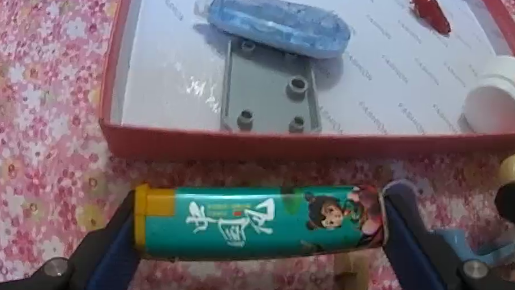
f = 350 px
(1) Suppose a detector swapped the horizontal pixel positions of the small red toy seen at column 430, row 8 and the teal lighter seen at column 261, row 222, with x growing rightward. Would the x-value it gives the teal lighter seen at column 261, row 222 be too small or too large?
Solution: too large
(2) To swap the places of the small red toy seen at column 430, row 8 and the teal lighter seen at column 261, row 222, which way in the image must the teal lighter seen at column 261, row 222 move, left or right?
Solution: right
(3) If this scene were split into depth-ordered layers for compositing, would the layer for the small red toy seen at column 430, row 8 sit below the layer for the teal lighter seen at column 261, row 222?
Solution: yes
